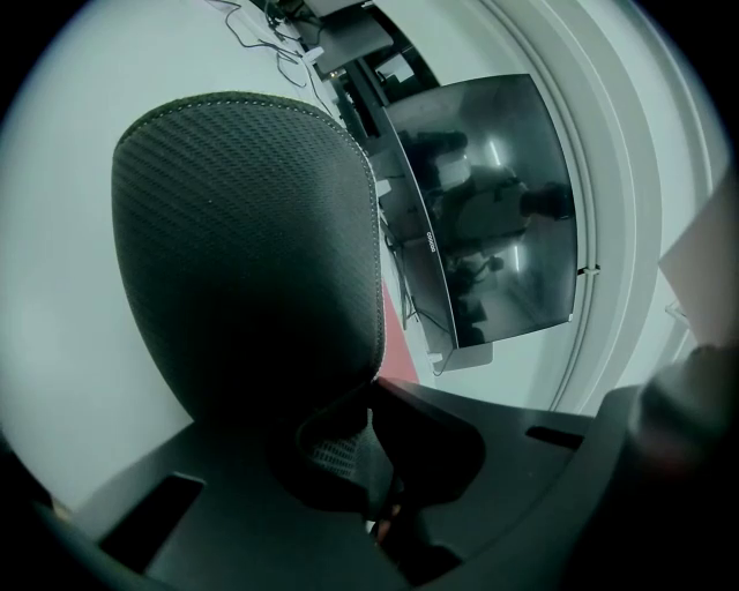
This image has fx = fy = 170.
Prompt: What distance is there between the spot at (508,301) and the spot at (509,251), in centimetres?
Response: Approx. 12.8 centimetres.

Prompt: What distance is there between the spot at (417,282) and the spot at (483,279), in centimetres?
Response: Approx. 20.4 centimetres.

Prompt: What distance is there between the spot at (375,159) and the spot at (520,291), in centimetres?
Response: Approx. 50.6 centimetres.

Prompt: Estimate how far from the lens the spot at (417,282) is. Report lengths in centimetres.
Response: Approx. 53.6 centimetres.

